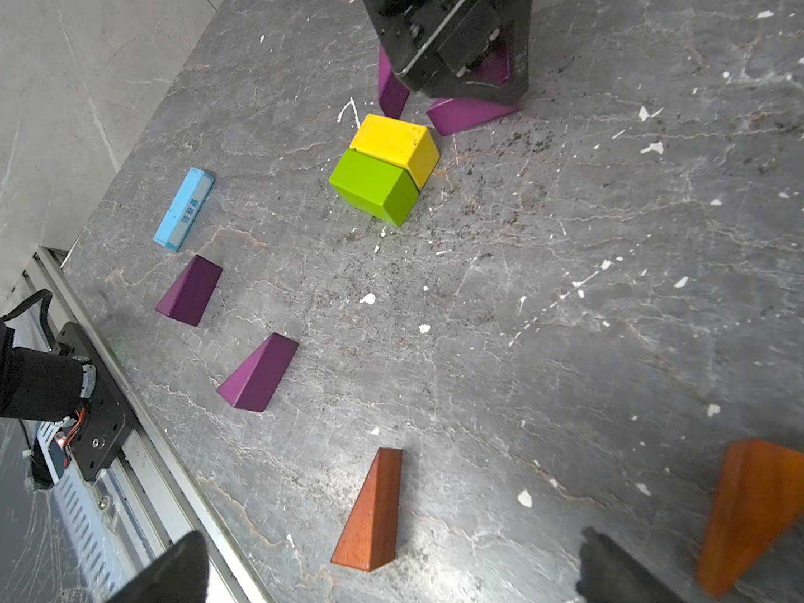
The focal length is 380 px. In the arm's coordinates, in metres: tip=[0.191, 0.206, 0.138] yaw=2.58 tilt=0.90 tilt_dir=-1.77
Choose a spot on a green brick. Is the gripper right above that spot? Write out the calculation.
Green brick: at (373, 185)
Spot straight below the gripper: (499, 514)
Error right in the picture ≈ -0.065 m
Error up in the picture ≈ 0.200 m
Picture right, in the arm's axes = (cos(yaw), sin(yaw)) = (cos(2.58), sin(2.58)) = (-0.846, 0.533)
Picture up, in the arm's axes = (-sin(yaw), cos(yaw)) = (-0.533, -0.846)
Move = error right * picture right + error up * picture up = -0.065 * (-0.846, 0.533) + 0.200 * (-0.533, -0.846) = (-0.052, -0.204) m
Goal = tip + move = (0.191, 0.206) + (-0.052, -0.204) = (0.139, 0.002) m
Length of the move = sqrt((-0.052)^2 + (-0.204)^2) = 0.211 m
Lined up (within 0.02 m)? 0.211 >= 0.02, so no
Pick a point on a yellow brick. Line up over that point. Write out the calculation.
Yellow brick: at (396, 141)
Spot straight below the gripper: (499, 514)
Error right in the picture ≈ -0.047 m
Error up in the picture ≈ 0.229 m
Picture right, in the arm's axes = (cos(yaw), sin(yaw)) = (cos(2.58), sin(2.58)) = (-0.846, 0.533)
Picture up, in the arm's axes = (-sin(yaw), cos(yaw)) = (-0.533, -0.846)
Move = error right * picture right + error up * picture up = -0.047 * (-0.846, 0.533) + 0.229 * (-0.533, -0.846) = (-0.082, -0.219) m
Goal = tip + move = (0.191, 0.206) + (-0.082, -0.219) = (0.109, -0.013) m
Length of the move = sqrt((-0.082)^2 + (-0.219)^2) = 0.234 m
Already lined up (within 0.02 m)? 0.234 >= 0.02, so no
